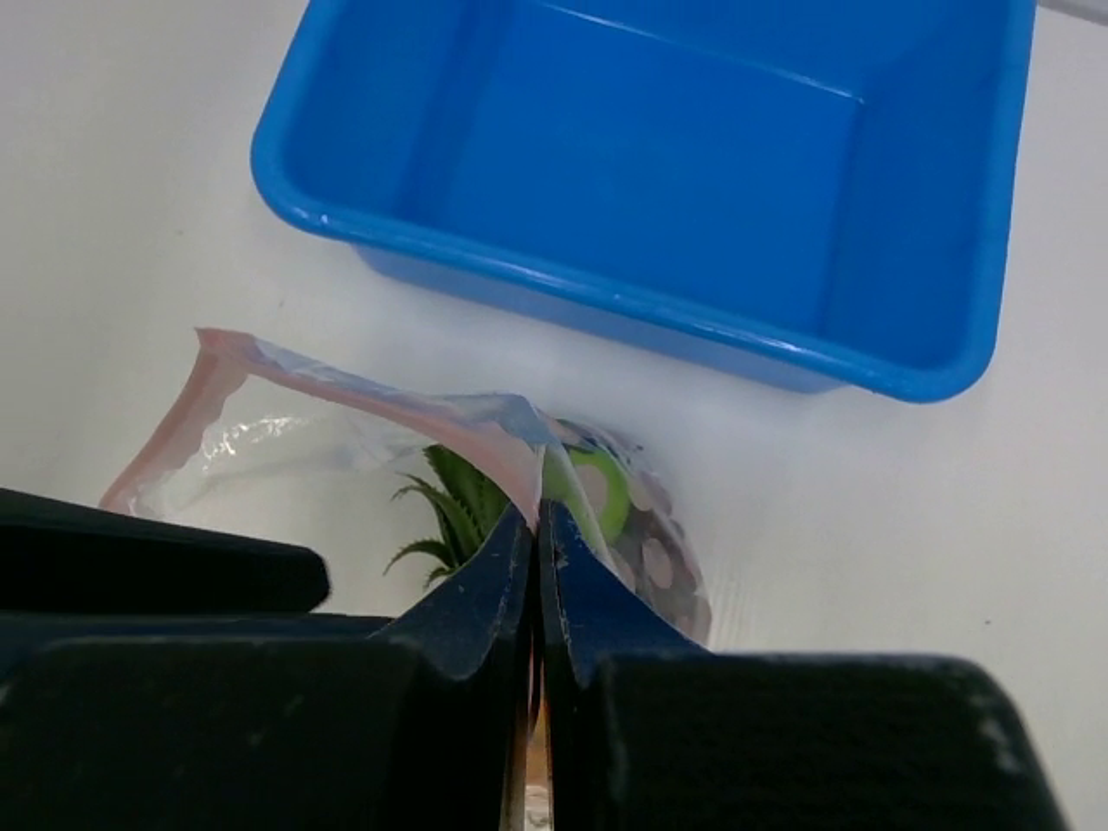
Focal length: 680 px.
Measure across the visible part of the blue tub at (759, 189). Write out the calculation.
True span ≈ 39.4 cm
Edges: (267, 200), (1010, 200)
Apparent span = 1010 − 267 = 743 px
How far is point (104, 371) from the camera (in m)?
0.431
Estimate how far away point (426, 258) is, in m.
0.337
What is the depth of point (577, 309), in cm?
41.3
